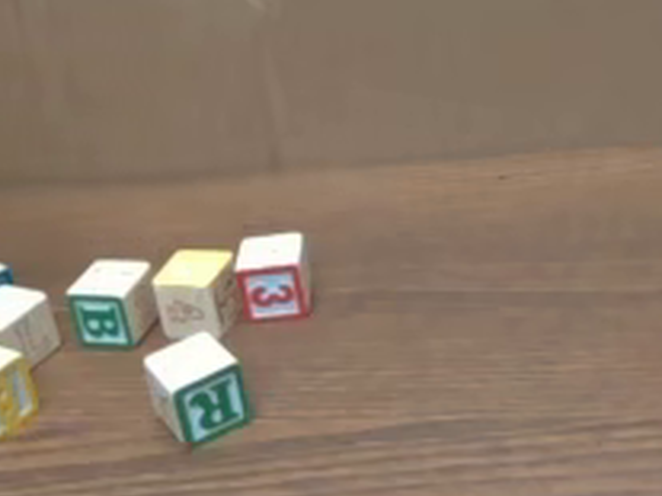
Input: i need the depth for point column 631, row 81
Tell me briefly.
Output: Maybe 58.7 cm.
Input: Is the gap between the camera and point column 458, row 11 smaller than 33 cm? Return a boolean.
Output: false
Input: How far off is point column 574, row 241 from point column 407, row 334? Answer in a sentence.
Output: It's about 11.0 cm.
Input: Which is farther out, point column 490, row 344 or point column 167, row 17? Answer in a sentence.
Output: Point column 167, row 17 is farther.
